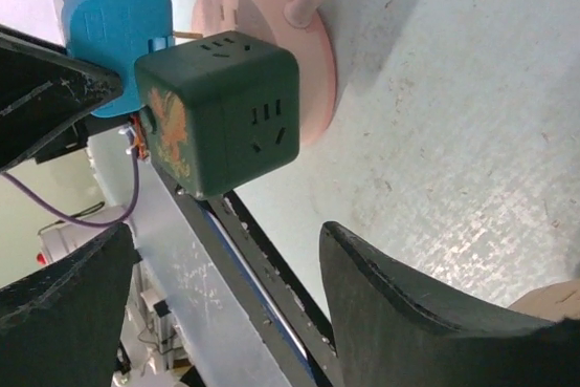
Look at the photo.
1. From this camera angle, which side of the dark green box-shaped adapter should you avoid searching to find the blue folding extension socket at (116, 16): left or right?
Right.
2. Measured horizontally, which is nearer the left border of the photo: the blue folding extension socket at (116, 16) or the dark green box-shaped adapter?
The blue folding extension socket.
